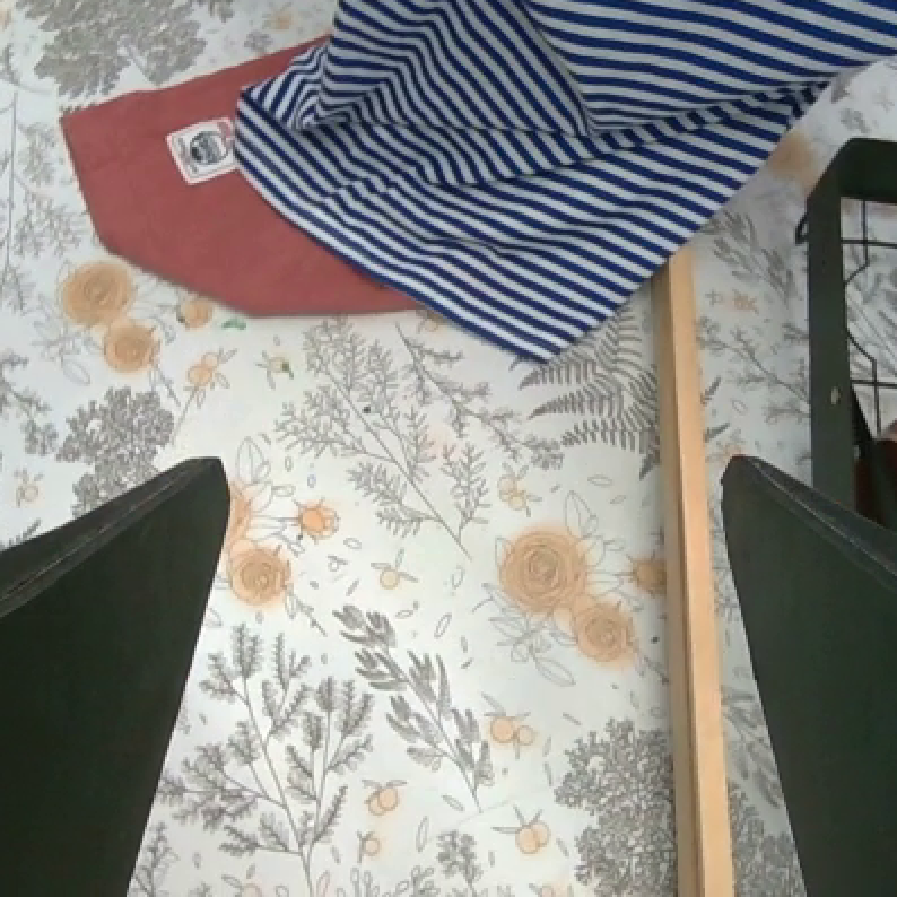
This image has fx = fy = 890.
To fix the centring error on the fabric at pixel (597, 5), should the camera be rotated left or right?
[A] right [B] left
A
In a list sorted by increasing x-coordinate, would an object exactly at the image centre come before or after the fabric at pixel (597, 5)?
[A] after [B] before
B
